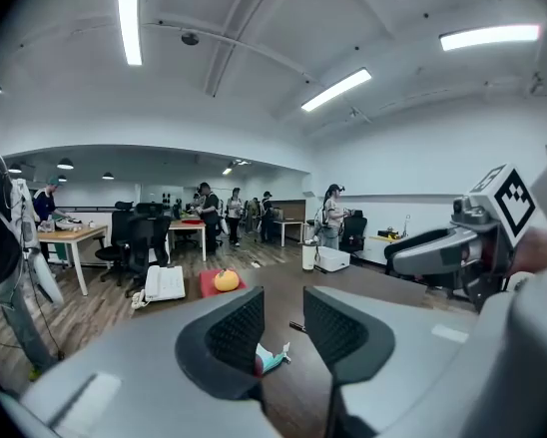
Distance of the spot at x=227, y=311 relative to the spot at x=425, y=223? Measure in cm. About 315.9 cm.
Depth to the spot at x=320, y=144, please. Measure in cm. About 371.8 cm.
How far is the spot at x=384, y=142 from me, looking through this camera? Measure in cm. About 232.5 cm.
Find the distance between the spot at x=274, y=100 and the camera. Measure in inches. About 108.9 in.
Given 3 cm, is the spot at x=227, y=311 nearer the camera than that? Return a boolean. False
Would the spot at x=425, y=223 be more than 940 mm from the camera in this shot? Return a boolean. True
